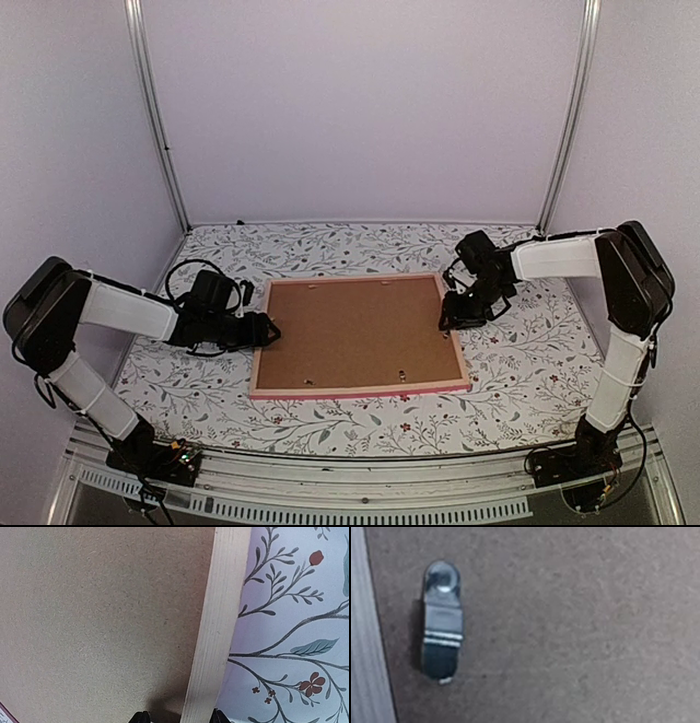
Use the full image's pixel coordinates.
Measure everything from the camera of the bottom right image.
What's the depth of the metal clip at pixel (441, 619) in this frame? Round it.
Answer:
11 centimetres
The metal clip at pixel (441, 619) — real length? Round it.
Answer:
3 centimetres
